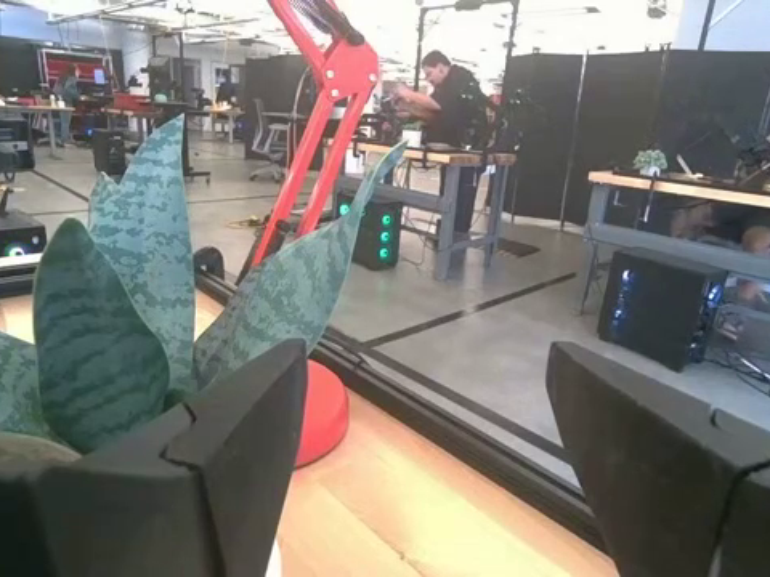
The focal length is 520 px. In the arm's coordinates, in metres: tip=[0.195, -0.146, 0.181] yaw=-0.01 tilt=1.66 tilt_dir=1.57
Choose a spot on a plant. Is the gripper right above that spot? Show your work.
Plant: pixel (15, 399)
Going straight down, the gripper lands: below the image
Error right in the image ≈ -0.118 m
Error up in the image ≈ 0.043 m
Image right, in the arm's axes = (cos(yaw), sin(yaw)) = (cos(-0.01), sin(-0.01)) = (1.000, -0.010)
Image up, in the arm's axes = (-sin(yaw), cos(yaw)) = (0.010, 1.000)
Move = error right * image right + error up * image up = -0.118 * (1.000, -0.010) + 0.043 * (0.010, 1.000) = (-0.118, 0.044) m
New position = tip + move = (0.195, -0.146) + (-0.118, 0.044) = (0.077, -0.102) m
Length of the move = sqrt((-0.118)^2 + 0.044^2) = 0.126 m
Lined up (within 0.02 m)? 0.126 >= 0.02, so no
